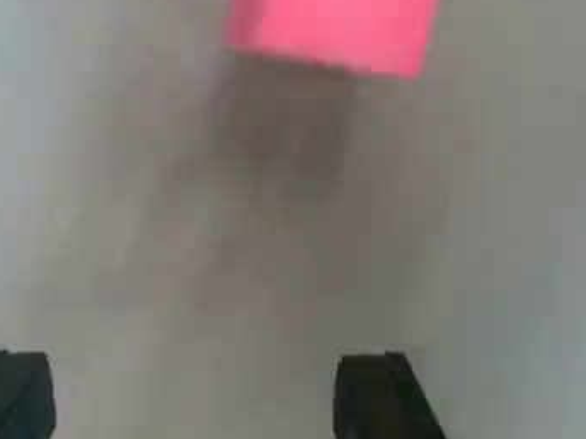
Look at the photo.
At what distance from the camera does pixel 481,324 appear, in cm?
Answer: 34.6 cm
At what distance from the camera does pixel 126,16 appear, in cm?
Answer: 25.7 cm
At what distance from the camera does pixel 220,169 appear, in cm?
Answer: 28.4 cm
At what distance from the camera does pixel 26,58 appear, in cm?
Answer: 24.8 cm
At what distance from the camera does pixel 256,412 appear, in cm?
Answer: 31.7 cm
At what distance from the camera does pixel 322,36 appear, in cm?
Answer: 22.5 cm
